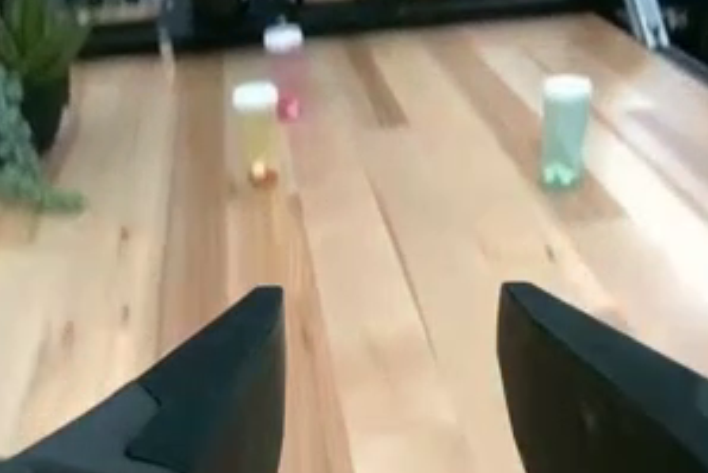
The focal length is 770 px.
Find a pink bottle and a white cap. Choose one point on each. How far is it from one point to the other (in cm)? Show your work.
Pink bottle: at (283, 34), depth ~ 55.9 cm
White cap: at (257, 96), depth ~ 45.5 cm
Offset across the image ~ 5.8 cm
Depth offset = 55.9 - 45.5 = 10.4 cm
Distance = sqrt(offset across the image**2 + depth offset**2) = sqrt(5.8**2 + 10.4**2) = 11.9 cm
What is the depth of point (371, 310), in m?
0.36
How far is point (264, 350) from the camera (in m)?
0.09
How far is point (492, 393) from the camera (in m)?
0.31
